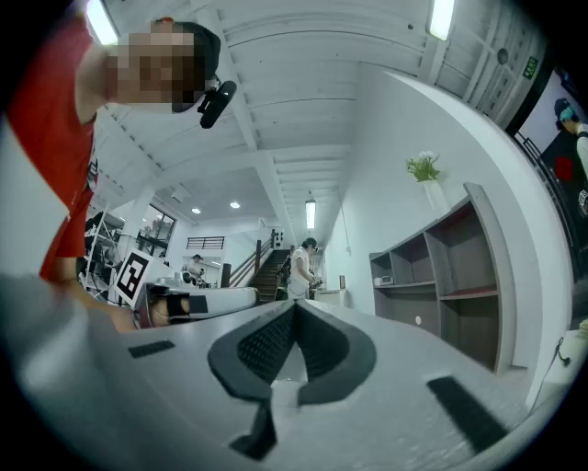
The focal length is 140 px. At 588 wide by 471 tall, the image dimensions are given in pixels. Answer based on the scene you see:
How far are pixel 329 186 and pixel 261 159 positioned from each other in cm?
140.8

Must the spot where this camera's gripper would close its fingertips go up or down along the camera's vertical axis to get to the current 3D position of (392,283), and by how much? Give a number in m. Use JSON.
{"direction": "down", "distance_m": 0.322}

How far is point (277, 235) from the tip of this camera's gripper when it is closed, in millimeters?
4582

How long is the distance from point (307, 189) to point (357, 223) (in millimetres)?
1409

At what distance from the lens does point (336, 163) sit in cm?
208.9

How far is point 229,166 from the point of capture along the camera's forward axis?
1859 millimetres

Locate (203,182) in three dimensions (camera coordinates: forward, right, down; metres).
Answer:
(2.574, -1.974, -1.067)

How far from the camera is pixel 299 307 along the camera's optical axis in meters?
0.100

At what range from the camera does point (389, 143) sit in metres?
0.806

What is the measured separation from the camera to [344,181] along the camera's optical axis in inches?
80.98

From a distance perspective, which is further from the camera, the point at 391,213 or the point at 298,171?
the point at 298,171

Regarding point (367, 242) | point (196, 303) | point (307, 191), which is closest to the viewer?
point (196, 303)

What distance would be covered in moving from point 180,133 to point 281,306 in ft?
8.312

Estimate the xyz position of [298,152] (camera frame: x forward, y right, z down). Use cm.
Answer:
(173.2, 3.7, -108.6)

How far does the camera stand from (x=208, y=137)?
153.4 centimetres

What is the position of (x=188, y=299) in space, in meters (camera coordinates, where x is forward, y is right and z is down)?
(0.117, -0.113, 0.071)

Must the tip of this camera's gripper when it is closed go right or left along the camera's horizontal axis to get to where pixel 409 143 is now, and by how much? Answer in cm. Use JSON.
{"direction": "right", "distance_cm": 67.8}

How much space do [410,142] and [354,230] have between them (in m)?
1.326

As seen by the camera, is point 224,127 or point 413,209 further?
point 224,127

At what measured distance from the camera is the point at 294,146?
5.349ft

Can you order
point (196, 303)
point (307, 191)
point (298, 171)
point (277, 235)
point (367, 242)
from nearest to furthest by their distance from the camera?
point (196, 303), point (367, 242), point (298, 171), point (307, 191), point (277, 235)

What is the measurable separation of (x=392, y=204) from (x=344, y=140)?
121.1 cm

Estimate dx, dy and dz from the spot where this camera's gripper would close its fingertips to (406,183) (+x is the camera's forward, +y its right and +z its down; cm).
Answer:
(60.1, 70.3, -35.8)

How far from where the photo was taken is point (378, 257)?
35.29 inches

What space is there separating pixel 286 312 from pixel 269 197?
268.0cm

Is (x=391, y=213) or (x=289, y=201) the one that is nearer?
(x=391, y=213)

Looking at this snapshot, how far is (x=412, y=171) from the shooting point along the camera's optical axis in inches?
19.63
